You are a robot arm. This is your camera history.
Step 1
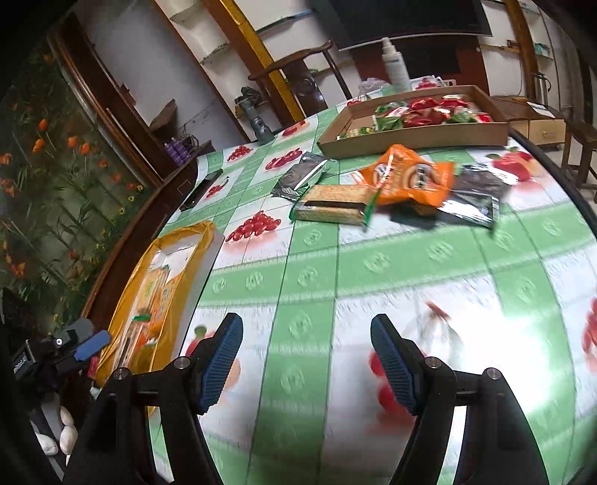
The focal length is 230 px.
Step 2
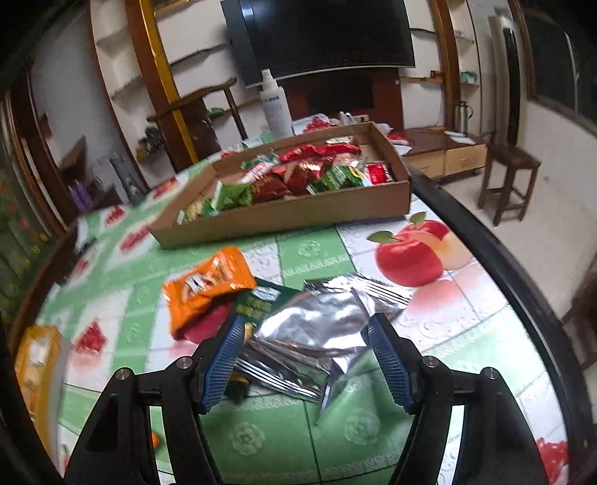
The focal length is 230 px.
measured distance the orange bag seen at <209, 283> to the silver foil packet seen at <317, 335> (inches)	4.1
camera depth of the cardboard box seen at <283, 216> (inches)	8.3
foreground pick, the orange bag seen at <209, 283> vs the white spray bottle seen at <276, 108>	orange bag
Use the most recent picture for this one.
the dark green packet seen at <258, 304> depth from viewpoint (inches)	6.3
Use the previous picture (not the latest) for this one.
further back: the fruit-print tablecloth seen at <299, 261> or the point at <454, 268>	fruit-print tablecloth seen at <299, 261>
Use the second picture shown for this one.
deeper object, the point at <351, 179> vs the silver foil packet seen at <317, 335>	point at <351, 179>
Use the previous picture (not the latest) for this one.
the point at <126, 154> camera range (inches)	41.5
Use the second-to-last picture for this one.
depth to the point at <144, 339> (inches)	10.1
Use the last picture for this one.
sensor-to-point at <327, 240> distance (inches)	8.2
